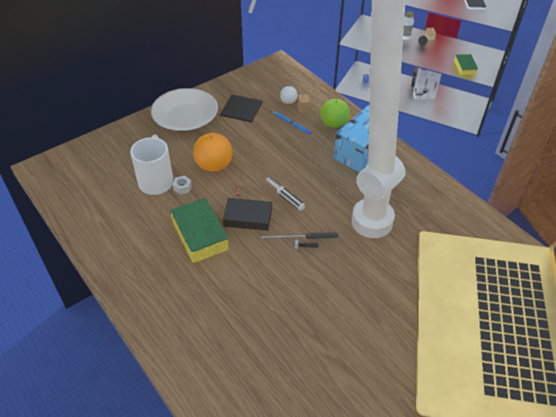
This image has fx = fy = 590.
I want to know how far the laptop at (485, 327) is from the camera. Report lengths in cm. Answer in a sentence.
It's about 96.3 cm away.
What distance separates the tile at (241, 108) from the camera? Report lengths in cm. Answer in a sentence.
The tile at (241, 108) sits about 134.7 cm away.
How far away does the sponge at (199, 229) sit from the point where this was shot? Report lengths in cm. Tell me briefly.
Somewhere near 106.6 cm.
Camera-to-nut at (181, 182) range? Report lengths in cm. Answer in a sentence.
It's roughly 118.6 cm from the lens.
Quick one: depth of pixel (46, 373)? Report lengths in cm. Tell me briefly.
Close to 176.0 cm.
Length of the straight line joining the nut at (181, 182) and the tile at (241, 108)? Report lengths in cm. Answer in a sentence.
It's about 26.2 cm.
